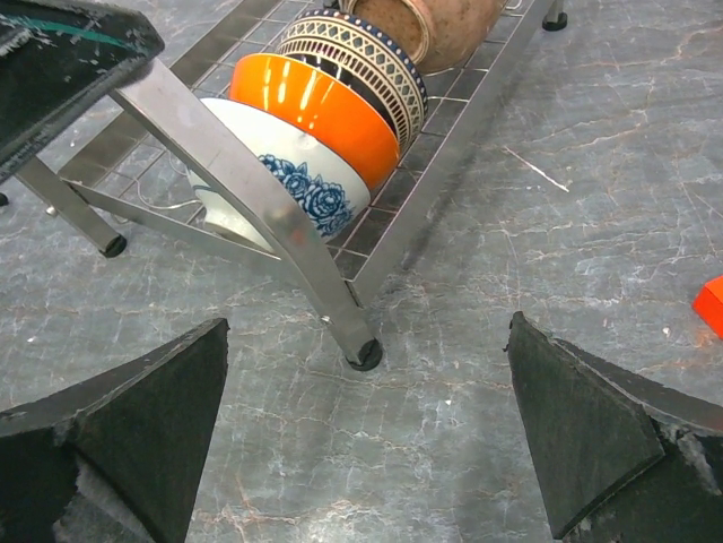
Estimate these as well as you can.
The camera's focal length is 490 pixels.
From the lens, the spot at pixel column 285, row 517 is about 27.2 cm away.
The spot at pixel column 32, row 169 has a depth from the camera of 35.4 cm.
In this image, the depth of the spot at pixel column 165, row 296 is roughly 38.7 cm.
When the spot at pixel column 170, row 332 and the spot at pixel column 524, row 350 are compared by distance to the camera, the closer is the spot at pixel column 524, row 350.
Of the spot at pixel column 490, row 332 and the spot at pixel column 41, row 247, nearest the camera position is the spot at pixel column 490, row 332.
